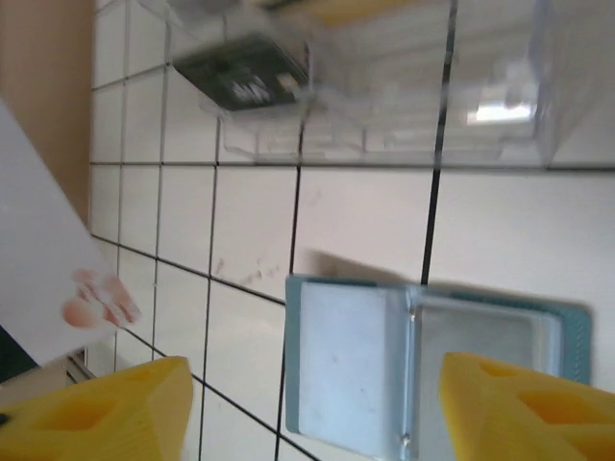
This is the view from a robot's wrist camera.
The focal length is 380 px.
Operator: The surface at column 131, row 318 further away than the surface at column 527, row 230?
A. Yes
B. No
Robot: B
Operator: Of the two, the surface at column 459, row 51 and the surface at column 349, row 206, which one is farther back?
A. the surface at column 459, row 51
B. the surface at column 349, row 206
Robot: B
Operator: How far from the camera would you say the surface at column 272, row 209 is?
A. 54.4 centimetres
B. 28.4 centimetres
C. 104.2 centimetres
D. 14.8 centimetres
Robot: B
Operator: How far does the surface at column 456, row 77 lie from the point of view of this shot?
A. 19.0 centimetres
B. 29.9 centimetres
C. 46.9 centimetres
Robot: A
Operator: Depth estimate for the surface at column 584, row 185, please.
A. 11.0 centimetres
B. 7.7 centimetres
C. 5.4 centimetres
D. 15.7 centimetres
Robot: D
